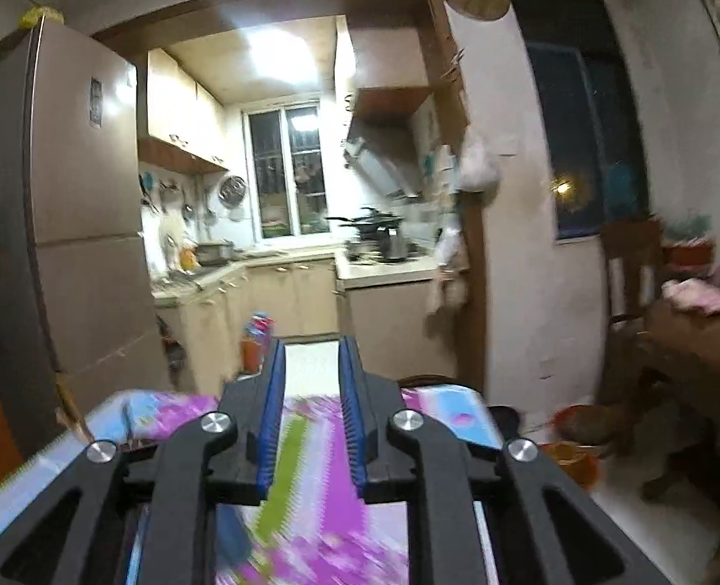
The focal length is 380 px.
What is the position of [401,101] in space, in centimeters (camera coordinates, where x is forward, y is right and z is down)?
(181.6, 24.8, -100.8)

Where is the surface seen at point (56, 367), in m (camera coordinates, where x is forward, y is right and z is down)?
(0.750, -0.800, 0.225)

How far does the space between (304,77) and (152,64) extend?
4.991ft

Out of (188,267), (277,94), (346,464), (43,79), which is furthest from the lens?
(277,94)

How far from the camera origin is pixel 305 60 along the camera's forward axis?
2.502 m

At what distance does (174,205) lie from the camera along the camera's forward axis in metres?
2.794

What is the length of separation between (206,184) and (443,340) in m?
2.731

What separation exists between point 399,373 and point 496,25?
5.613 feet

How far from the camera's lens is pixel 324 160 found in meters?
3.516

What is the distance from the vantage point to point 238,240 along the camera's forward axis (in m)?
3.450

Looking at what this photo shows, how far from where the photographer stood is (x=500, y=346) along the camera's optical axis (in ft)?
5.022

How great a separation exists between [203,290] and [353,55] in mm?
1505

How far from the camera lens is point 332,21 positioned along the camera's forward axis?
191.9cm

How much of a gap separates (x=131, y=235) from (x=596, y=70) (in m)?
2.341

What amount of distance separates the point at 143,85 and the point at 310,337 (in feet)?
7.888

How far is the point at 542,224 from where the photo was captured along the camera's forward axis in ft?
4.767

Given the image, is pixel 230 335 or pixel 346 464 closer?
pixel 346 464

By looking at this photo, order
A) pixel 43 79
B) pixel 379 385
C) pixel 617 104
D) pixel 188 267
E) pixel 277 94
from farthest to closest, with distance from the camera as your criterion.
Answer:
pixel 277 94 > pixel 188 267 > pixel 617 104 > pixel 43 79 > pixel 379 385

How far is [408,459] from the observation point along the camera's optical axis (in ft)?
0.240

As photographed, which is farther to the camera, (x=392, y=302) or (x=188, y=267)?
(x=188, y=267)

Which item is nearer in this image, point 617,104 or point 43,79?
point 43,79

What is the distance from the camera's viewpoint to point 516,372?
61.77 inches

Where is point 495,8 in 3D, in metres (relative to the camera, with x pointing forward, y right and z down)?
(1.246, 0.666, -1.240)
